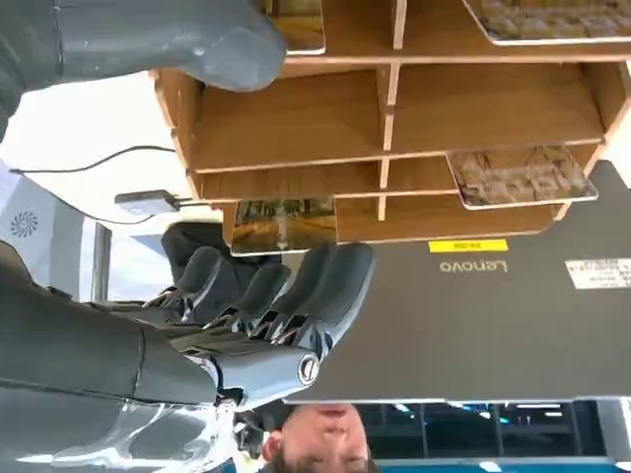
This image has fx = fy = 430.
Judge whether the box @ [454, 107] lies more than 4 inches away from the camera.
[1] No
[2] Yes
2

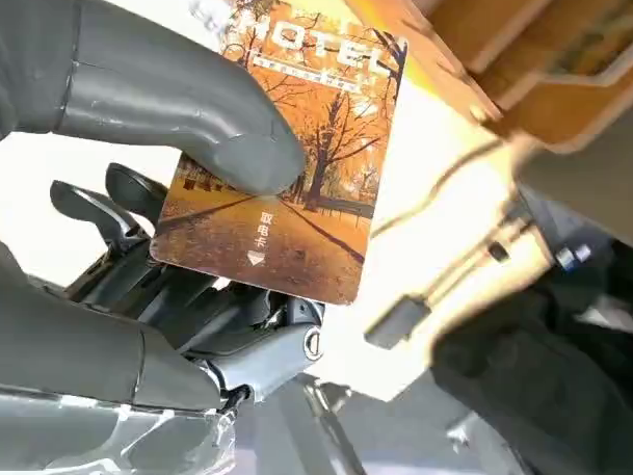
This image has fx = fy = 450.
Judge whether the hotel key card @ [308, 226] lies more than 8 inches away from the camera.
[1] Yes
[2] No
2

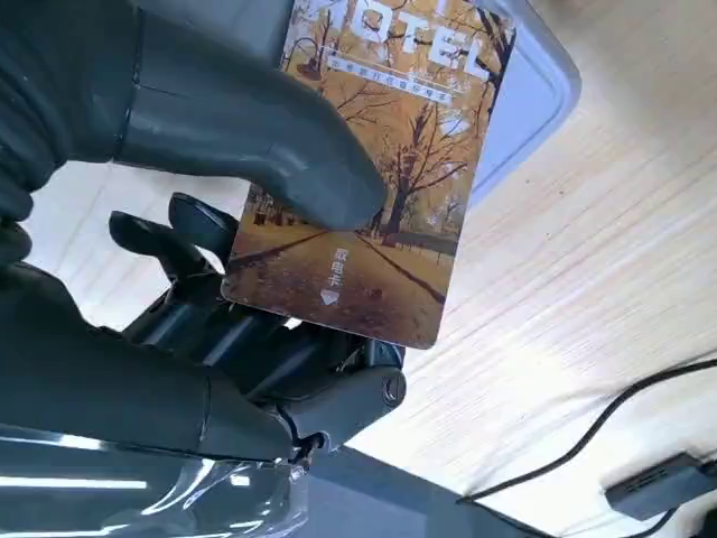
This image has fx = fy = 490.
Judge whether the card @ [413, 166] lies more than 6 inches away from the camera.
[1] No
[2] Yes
1

